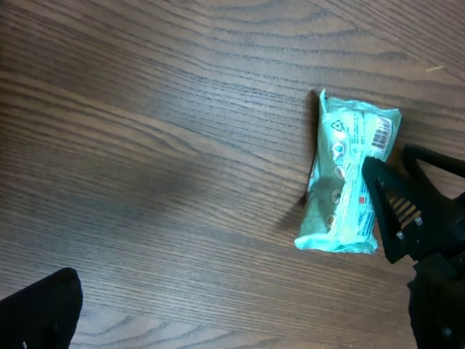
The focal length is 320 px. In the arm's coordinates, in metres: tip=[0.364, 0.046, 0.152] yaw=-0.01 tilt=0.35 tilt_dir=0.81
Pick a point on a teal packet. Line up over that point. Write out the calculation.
Teal packet: at (358, 126)
Spot straight below the gripper: (190, 178)
Gap right in the picture ≈ 0.126 m
Gap up in the picture ≈ 0.041 m
Picture right, in the arm's axes = (cos(yaw), sin(yaw)) = (cos(-0.01), sin(-0.01)) = (1.000, -0.010)
Picture up, in the arm's axes = (-sin(yaw), cos(yaw)) = (0.010, 1.000)
Move = gap right · picture right + gap up · picture up = 0.126 · (1.000, -0.010) + 0.041 · (0.010, 1.000) = (0.126, 0.040) m
Goal = tip + move = (0.364, 0.046) + (0.126, 0.040) = (0.490, 0.086) m
Distance to move = √(0.126² + 0.040²) = 0.132 m
Already lined up (within 0.02 m)? 0.132 ≥ 0.02, so no
